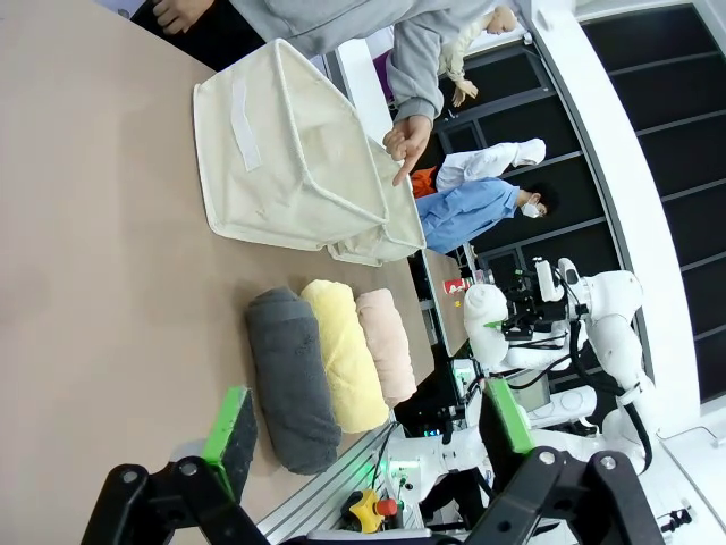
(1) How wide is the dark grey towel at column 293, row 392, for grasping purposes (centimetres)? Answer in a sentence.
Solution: The estimated width of the dark grey towel at column 293, row 392 is 7.7 cm.
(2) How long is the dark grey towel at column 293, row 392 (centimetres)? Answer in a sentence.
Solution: In the real world, the longest dimension of the dark grey towel at column 293, row 392 is about 20.9 cm.
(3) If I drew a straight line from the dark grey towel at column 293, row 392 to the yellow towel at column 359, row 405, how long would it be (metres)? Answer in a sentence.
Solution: The actual distance between the dark grey towel at column 293, row 392 and the yellow towel at column 359, row 405 is close to 0.152 m.
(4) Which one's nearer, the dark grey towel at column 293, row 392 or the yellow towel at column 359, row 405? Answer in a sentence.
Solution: For the dark grey towel at column 293, row 392 versus the yellow towel at column 359, row 405, closer to the camera is the dark grey towel.
